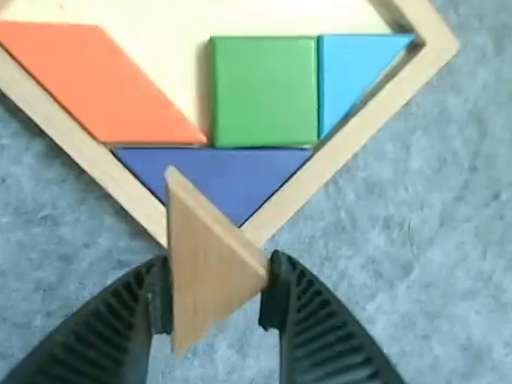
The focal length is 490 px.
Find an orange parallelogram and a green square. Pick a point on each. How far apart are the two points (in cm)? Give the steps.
Orange parallelogram: pixel (90, 82), depth ≈ 16.0 cm
Green square: pixel (262, 88), depth ≈ 16.8 cm
Difference in the image plane ≈ 5.7 cm
Depth difference = 16.8 - 16.0 = 0.8 cm
Straight-line distance = √(difference in the image plane² + depth difference²) = √(5.7² + 0.8²) = 5.8 cm
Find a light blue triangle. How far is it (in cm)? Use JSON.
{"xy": [351, 65], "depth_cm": 17.1}
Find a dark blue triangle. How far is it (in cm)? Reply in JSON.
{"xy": [221, 169], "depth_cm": 17.1}
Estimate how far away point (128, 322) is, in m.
0.101
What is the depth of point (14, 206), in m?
0.165
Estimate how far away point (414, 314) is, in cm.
19.8
